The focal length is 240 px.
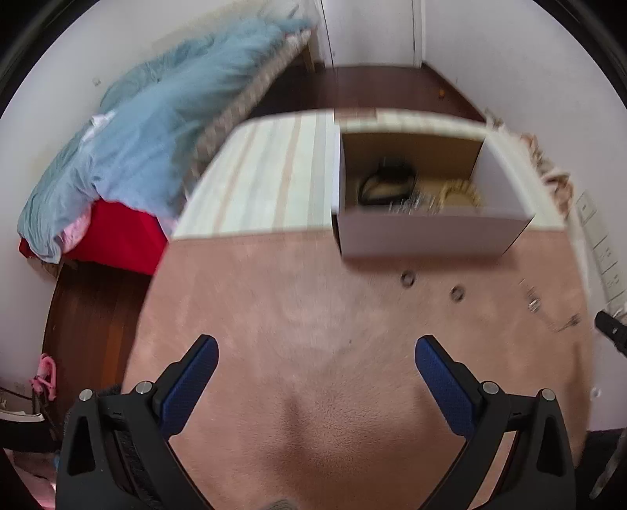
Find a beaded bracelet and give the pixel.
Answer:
(461, 194)

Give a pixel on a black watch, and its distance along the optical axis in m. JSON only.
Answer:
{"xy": [388, 184], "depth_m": 0.266}

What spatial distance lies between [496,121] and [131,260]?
4.610 feet

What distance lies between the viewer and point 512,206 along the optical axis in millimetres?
169

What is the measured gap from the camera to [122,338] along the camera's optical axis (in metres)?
0.726

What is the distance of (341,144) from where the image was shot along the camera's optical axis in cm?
21.8

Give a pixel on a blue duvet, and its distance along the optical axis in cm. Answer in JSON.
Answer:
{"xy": [149, 130], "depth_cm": 27.8}

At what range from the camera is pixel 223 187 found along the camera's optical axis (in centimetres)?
31.7

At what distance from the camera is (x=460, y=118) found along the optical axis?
1059mm

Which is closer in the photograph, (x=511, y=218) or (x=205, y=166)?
(x=511, y=218)

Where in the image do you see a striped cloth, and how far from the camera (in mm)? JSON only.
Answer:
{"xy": [267, 184], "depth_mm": 302}

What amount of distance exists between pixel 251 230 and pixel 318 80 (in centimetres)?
192.1

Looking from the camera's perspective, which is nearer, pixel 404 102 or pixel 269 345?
pixel 269 345

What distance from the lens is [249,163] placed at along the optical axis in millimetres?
333

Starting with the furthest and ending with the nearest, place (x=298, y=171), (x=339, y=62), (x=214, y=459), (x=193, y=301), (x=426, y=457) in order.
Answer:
(x=339, y=62)
(x=298, y=171)
(x=193, y=301)
(x=214, y=459)
(x=426, y=457)

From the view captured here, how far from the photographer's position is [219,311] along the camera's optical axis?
0.227 m

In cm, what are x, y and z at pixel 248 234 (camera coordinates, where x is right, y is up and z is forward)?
(-7.7, 3.7, 26.7)

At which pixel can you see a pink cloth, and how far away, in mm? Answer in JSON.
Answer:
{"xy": [314, 314], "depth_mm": 212}

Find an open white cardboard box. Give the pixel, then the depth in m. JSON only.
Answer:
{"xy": [427, 235], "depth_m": 0.186}

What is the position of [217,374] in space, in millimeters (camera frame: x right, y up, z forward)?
(-92, -102, 197)

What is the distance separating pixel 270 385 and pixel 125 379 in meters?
0.196

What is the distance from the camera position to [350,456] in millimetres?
148

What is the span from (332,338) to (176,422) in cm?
15.2
